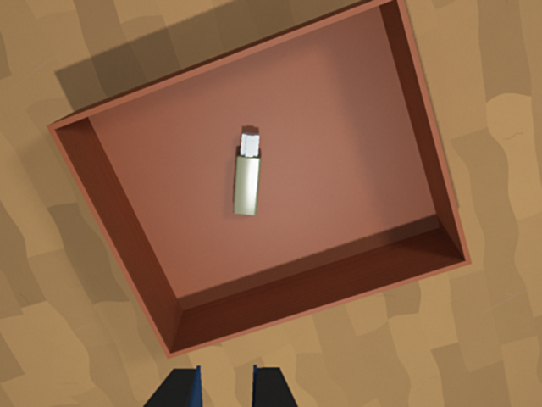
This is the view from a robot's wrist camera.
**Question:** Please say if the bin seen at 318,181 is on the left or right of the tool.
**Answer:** Right

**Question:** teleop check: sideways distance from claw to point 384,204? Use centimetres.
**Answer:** 9.6 cm right

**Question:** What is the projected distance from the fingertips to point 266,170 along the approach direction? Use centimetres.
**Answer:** 24.7 cm

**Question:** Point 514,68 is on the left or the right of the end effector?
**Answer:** Right

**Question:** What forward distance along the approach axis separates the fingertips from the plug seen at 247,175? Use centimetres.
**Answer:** 23.4 cm

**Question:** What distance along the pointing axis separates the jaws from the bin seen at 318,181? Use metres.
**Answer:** 0.247 m

